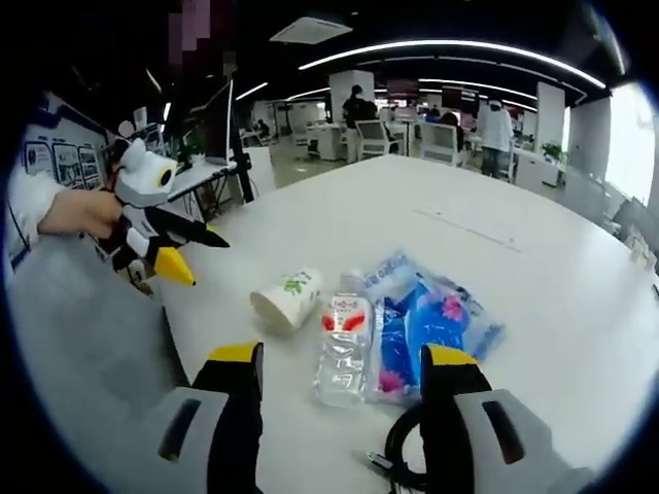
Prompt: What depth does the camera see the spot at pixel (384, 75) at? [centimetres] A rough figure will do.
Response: Approx. 448 centimetres.

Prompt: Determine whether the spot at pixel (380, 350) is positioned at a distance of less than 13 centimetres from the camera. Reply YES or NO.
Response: NO.

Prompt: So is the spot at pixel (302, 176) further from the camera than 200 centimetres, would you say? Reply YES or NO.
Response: YES.

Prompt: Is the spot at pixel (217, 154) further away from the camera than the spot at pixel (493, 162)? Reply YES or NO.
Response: NO.

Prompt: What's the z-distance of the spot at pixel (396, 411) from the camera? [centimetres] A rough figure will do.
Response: Approx. 17 centimetres.

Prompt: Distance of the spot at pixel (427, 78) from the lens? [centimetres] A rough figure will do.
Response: Approx. 387 centimetres.

